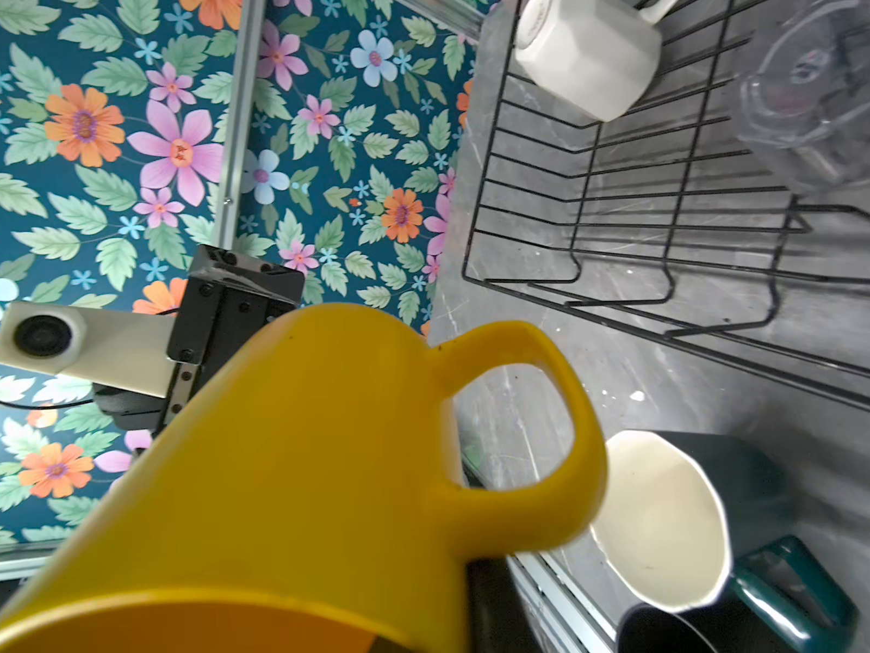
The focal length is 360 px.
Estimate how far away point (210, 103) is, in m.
0.614
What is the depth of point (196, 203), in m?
0.628
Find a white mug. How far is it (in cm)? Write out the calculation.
Position in the image: (585, 44)
Opposite edges: (517, 60), (658, 60)
Apparent size = 658 - 517 = 141 px
True size ≈ 12.4 cm
Depth = focal length × true size / apparent size = 360 × 12.4 / 141 = 31.7 cm
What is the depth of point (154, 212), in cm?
60.6
